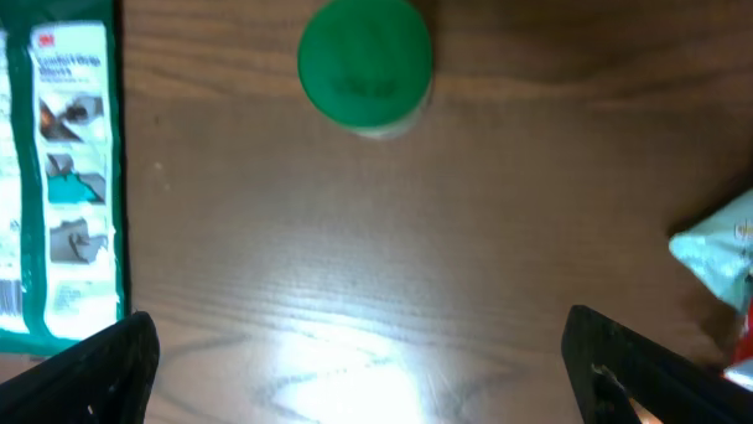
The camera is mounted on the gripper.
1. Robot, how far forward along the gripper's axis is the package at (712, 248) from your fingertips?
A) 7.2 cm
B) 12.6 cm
B
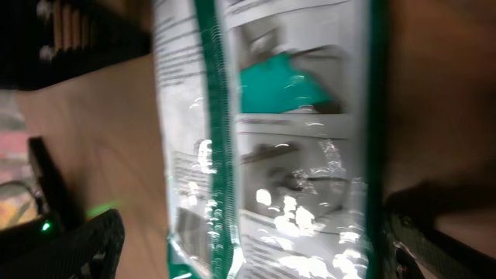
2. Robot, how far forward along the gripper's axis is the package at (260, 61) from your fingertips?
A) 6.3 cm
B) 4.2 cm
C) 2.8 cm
B
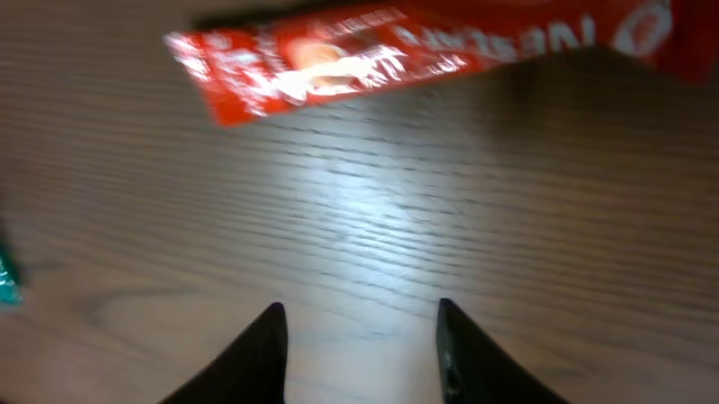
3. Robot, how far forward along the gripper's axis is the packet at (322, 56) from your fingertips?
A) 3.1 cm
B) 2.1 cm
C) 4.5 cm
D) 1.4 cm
C
